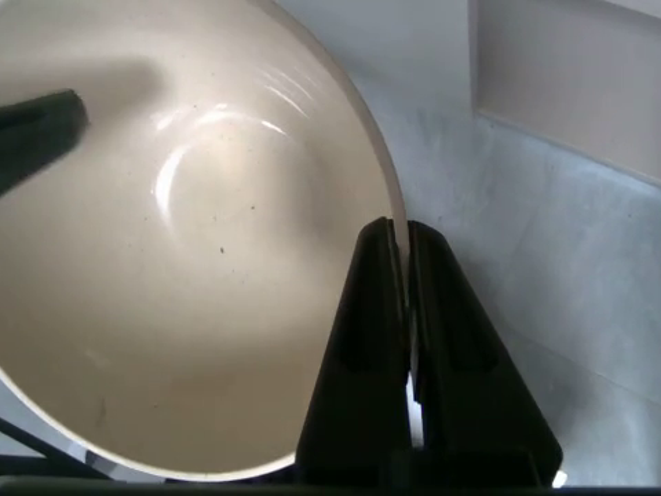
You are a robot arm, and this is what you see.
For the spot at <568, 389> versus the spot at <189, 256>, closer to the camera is the spot at <189, 256>.
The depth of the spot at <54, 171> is 6.7 inches.
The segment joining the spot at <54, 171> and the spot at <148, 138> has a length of 1.3 inches.
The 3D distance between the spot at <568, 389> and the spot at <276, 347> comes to 23.4 inches.
